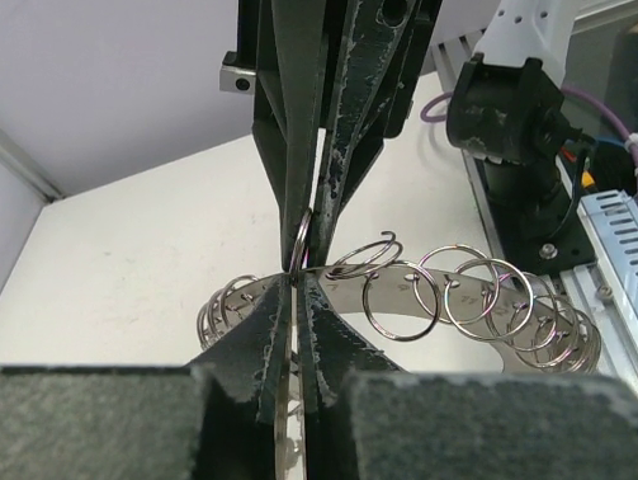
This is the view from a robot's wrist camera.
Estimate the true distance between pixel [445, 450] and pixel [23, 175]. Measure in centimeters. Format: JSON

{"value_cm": 99.4}

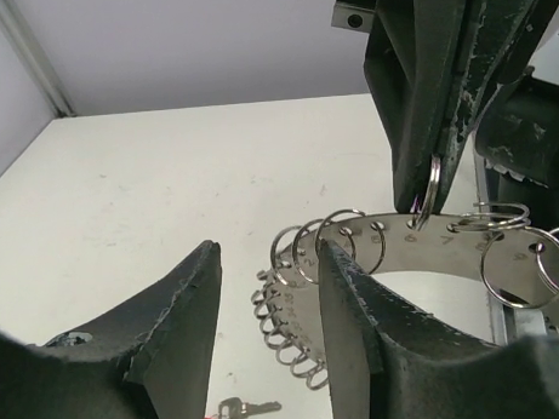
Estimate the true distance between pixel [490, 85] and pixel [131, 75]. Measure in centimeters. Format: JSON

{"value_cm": 74.7}

